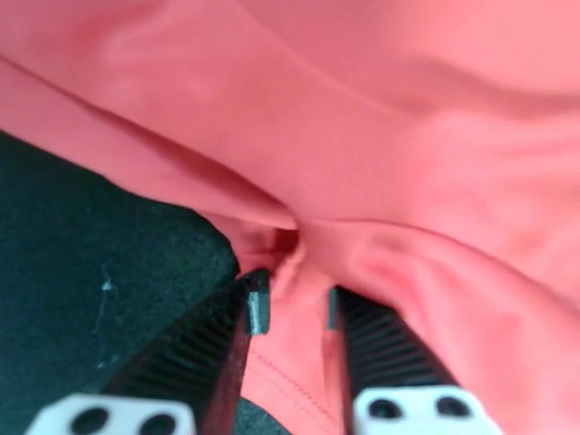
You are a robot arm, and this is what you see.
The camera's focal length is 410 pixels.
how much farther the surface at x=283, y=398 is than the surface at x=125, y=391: 6.8 centimeters
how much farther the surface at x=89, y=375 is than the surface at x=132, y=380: 6.9 centimeters
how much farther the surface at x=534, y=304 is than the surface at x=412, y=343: 3.3 centimeters
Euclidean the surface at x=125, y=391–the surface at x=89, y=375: 8.8 centimeters
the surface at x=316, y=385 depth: 14.5 centimeters
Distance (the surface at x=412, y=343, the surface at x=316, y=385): 6.2 centimeters
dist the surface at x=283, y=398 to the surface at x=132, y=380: 7.8 centimeters
